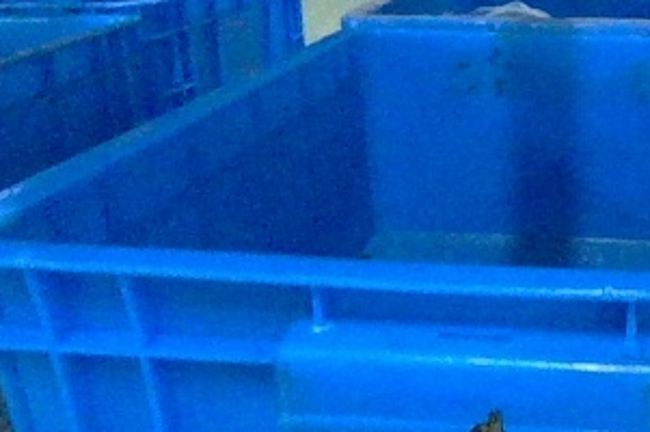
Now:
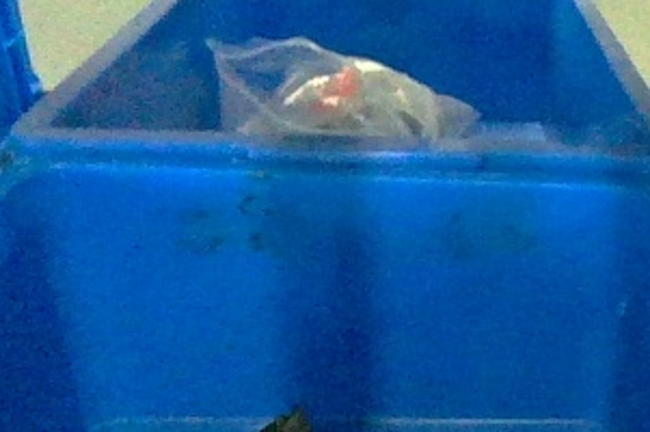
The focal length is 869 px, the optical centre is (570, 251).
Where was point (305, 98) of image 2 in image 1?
hidden
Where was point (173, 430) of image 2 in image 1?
[433, 237]
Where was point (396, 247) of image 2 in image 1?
[595, 91]
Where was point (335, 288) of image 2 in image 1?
[551, 125]
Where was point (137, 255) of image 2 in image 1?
[419, 97]
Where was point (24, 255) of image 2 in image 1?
[353, 84]
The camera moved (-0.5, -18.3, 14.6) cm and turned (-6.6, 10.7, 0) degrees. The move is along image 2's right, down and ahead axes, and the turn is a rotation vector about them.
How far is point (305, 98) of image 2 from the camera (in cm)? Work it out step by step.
Match in image 1: hidden, so can't triangulate
Depth by eye ≈ 67.5 cm
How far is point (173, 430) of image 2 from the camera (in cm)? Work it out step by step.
Match in image 1: (433, 237)
Lens distortion: small
Without the rotation = (433, 237) rotated by (6.6, -10.7, 0) degrees = (257, 133)
Disparity in y = 133 - 430 = -297 px
Pixels from centre = 133 - 251 = -118 px
Depth = (focal length × move down - pixels from centre × move ahead) / disparity = (869 × (-18.3) - (-118) × 14.6) / (-297) = (-15902.7 - (-1722.8)) / (-297) = -14179.9 / (-297) = 47.7 cm
